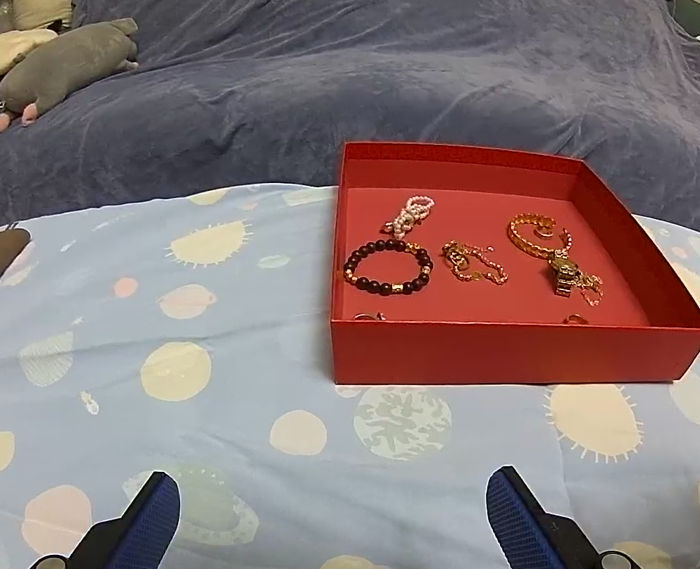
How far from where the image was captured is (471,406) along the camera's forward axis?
22.5 centimetres

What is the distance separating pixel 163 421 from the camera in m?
0.214

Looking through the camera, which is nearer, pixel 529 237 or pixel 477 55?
pixel 529 237

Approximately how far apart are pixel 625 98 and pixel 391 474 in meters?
1.076

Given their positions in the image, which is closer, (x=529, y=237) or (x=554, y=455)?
(x=554, y=455)

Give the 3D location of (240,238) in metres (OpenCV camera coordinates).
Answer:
(-0.088, -0.039, 0.348)

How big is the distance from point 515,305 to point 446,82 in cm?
64.2

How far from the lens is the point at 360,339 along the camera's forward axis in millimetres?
214

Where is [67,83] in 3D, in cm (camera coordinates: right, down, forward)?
(-68.3, -54.1, 84.3)

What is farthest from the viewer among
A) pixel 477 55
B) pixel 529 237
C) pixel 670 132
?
pixel 477 55

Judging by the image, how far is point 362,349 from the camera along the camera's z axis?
8.61 inches

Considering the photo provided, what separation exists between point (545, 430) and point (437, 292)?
12.2cm

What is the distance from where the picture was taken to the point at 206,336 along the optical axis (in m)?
0.263

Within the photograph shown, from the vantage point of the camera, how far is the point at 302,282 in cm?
30.5

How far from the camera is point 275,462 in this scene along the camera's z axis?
0.652 ft

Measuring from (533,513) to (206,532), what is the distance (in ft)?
0.494

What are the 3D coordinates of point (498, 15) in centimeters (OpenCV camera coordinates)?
(40.1, -75.5, 98.1)

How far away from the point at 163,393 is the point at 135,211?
24.0 centimetres

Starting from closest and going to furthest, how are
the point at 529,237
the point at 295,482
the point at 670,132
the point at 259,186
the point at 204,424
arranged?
the point at 295,482 < the point at 204,424 < the point at 529,237 < the point at 259,186 < the point at 670,132

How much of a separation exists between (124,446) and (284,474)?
0.091 meters

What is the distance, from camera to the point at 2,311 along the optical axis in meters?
0.287

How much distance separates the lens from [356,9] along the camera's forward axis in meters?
0.980

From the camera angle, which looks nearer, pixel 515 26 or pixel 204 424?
pixel 204 424
